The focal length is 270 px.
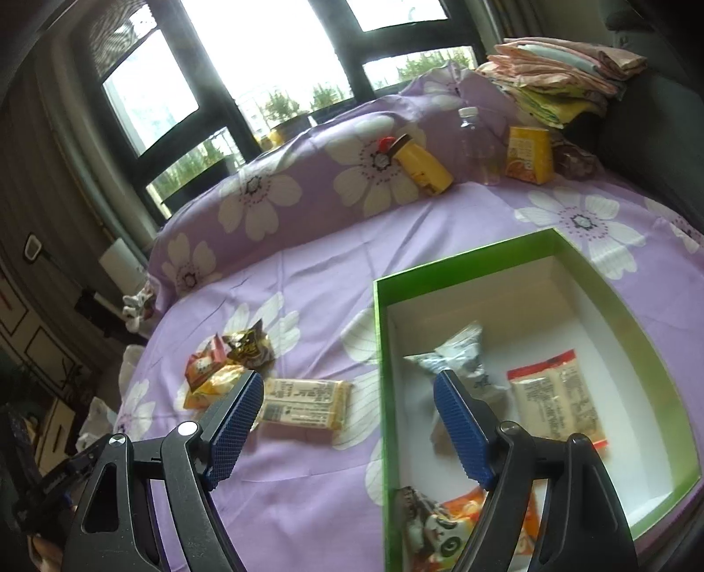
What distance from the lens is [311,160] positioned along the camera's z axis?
53.7 centimetres

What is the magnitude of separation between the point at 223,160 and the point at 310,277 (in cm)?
107.5

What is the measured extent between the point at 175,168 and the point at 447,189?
4.382 ft

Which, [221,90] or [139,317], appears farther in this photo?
[221,90]

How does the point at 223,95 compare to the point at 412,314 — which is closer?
the point at 412,314

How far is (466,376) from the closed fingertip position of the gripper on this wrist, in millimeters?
100

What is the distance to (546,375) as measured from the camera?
6.91 inches

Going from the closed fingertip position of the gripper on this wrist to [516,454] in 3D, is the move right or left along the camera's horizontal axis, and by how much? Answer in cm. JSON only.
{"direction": "right", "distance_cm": 4.5}

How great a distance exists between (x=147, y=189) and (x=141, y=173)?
0.107 metres

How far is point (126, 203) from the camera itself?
0.970m

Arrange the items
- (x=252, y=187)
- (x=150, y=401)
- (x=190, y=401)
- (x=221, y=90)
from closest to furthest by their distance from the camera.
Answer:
(x=190, y=401)
(x=150, y=401)
(x=252, y=187)
(x=221, y=90)

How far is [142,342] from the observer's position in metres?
0.669

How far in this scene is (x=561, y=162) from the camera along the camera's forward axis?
38.1 centimetres

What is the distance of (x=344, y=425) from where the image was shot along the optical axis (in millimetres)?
238

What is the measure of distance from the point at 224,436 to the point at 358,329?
0.821 ft

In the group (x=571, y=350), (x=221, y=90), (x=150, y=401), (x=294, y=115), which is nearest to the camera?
(x=571, y=350)

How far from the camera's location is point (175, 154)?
989mm

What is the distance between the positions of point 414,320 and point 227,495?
0.934 ft

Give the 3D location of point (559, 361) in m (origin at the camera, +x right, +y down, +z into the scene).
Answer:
(0.181, 0.052, 0.180)

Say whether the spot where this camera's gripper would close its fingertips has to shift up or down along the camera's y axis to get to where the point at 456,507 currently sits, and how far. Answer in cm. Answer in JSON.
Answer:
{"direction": "down", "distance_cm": 9.8}

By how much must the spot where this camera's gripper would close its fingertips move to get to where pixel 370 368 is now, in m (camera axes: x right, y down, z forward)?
(0.020, 0.034, 0.146)

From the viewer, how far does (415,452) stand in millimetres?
193

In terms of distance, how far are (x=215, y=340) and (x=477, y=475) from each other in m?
0.372

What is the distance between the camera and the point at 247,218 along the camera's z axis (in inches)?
23.23

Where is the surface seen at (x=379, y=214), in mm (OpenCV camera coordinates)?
(59, -174, 527)

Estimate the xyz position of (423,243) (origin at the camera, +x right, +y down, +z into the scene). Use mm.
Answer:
(109, -84, 385)

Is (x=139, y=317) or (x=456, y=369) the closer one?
(x=456, y=369)
